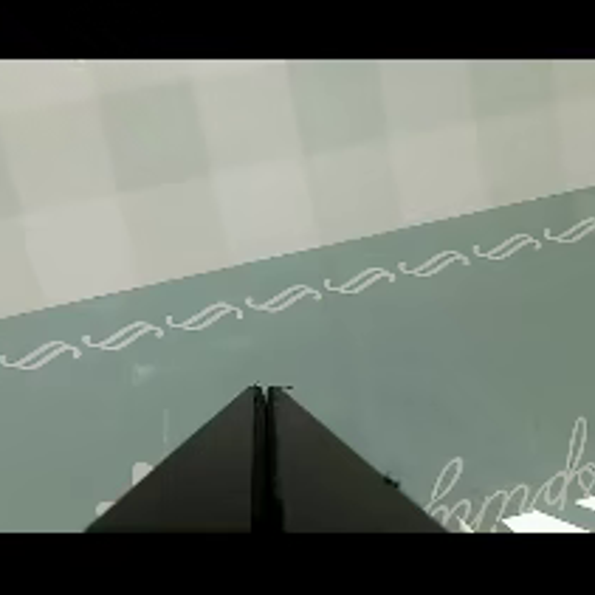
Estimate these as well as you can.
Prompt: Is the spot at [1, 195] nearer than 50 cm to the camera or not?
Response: Yes.

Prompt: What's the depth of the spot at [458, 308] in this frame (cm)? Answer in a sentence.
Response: The image puts the spot at [458, 308] at a depth of 31.4 cm.

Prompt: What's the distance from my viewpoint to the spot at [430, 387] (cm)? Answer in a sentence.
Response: The spot at [430, 387] appears at a camera distance of 31.5 cm.

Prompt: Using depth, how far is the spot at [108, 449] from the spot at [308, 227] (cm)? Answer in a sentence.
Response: The estimated distance from the spot at [308, 227] to the spot at [108, 449] is 12.9 cm.

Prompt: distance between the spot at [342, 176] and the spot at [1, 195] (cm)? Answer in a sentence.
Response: Measured point to point, the spot at [342, 176] and the spot at [1, 195] are 14.2 cm apart.

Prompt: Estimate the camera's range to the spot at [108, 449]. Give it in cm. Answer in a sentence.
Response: Seen from the camera, the spot at [108, 449] lies at a depth of 28.7 cm.

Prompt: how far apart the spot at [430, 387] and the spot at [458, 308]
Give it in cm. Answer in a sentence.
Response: Going straight from the spot at [430, 387] to the spot at [458, 308] covers 3.9 cm.

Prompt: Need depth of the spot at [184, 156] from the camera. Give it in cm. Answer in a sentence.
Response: The spot at [184, 156] appears at a camera distance of 28.2 cm.

